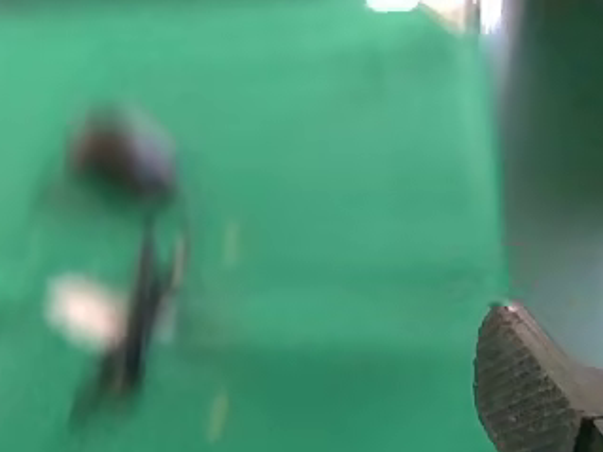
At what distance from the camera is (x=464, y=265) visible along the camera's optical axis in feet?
1.792

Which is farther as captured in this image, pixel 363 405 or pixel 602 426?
pixel 363 405

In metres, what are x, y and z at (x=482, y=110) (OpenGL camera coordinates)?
(0.128, 0.083, -0.635)

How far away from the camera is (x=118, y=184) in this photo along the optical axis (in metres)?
0.605

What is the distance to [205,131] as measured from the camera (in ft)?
2.089

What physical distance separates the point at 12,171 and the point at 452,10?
1.247 feet

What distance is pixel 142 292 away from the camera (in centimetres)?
53.9

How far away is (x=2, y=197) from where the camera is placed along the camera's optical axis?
1.974 feet

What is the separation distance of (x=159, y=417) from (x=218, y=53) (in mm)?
336

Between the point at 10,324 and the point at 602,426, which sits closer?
the point at 602,426

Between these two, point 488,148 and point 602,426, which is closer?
point 602,426

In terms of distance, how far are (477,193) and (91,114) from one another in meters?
0.303

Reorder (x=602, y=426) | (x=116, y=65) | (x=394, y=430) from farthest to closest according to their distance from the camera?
(x=116, y=65) > (x=394, y=430) > (x=602, y=426)

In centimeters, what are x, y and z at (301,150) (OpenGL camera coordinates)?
(-0.3, 5.5, -61.9)

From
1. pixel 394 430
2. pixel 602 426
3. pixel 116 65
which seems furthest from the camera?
pixel 116 65

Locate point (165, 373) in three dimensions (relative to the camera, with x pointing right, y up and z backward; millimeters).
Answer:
(-85, -91, -499)

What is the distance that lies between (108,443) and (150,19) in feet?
1.341

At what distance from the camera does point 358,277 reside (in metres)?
0.543

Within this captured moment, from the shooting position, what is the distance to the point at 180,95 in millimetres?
666

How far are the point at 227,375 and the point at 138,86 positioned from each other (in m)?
0.287

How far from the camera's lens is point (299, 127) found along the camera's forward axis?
633 millimetres

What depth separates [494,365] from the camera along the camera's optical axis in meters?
0.155

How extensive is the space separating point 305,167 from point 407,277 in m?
0.119
